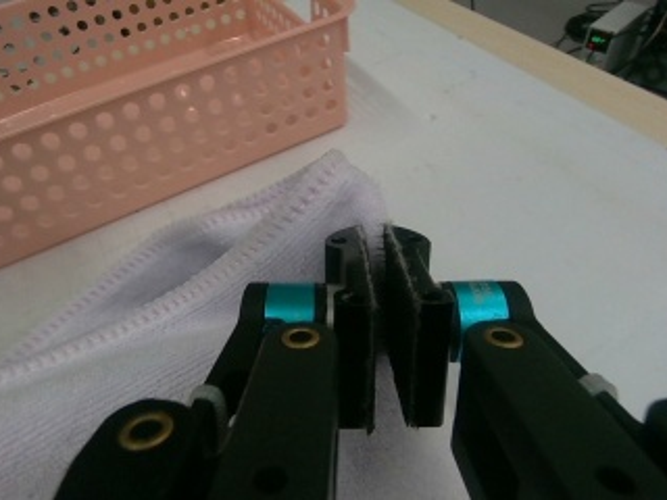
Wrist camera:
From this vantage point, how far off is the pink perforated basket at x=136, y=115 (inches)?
9.9 inches
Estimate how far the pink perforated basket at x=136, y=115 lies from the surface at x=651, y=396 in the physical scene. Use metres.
0.286 metres
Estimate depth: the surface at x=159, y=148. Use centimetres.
27.3 centimetres
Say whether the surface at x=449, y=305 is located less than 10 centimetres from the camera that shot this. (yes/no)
Yes
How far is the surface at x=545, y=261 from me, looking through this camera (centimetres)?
23.8 centimetres
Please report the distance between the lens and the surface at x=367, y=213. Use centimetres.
14.4 centimetres
